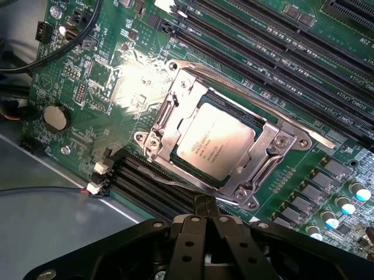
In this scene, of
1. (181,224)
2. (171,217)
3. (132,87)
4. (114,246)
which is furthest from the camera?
(171,217)

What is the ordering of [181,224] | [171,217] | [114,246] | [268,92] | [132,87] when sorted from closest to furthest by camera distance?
1. [114,246]
2. [181,224]
3. [268,92]
4. [132,87]
5. [171,217]

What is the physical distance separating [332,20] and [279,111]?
5.3 centimetres

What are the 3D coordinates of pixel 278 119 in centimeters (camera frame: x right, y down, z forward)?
(5.5, -1.4, 13.9)

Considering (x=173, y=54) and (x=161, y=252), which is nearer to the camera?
(x=161, y=252)

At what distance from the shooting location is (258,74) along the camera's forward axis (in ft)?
0.43

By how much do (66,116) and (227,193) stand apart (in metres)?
0.13

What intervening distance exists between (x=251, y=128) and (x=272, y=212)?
0.07 metres

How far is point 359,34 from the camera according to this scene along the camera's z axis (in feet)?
0.39

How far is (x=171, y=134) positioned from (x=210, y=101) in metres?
0.03

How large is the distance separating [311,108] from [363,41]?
4.1cm

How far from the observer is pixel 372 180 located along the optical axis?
14.0cm

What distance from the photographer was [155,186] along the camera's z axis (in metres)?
0.18

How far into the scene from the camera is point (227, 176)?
156 mm

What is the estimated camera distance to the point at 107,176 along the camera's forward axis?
0.568 ft

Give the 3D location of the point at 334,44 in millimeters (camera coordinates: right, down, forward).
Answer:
(76, -50, 117)

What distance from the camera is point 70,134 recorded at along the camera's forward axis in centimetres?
18.4

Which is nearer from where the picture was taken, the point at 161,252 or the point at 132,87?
the point at 161,252

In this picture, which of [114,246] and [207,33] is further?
[207,33]

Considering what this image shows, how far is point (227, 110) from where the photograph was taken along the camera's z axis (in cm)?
14.3

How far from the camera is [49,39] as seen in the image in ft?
0.53

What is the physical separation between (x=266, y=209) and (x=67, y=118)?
0.16m

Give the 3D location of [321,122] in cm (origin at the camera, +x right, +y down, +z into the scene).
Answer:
(7.9, -1.2, 13.4)
